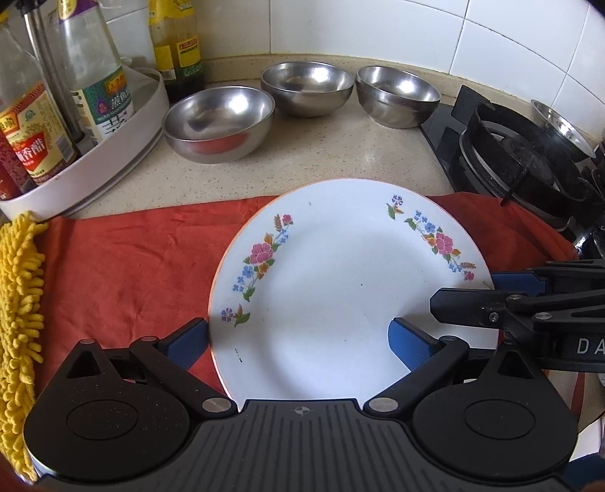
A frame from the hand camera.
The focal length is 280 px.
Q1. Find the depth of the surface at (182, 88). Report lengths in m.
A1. 0.340 metres

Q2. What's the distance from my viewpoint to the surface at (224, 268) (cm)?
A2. 15.2 centimetres

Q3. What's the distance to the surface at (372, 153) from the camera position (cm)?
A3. 29.9 centimetres

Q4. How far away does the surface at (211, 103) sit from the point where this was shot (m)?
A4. 0.273 metres

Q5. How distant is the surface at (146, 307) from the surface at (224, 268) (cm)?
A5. 9.1 centimetres

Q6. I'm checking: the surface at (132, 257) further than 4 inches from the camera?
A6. yes

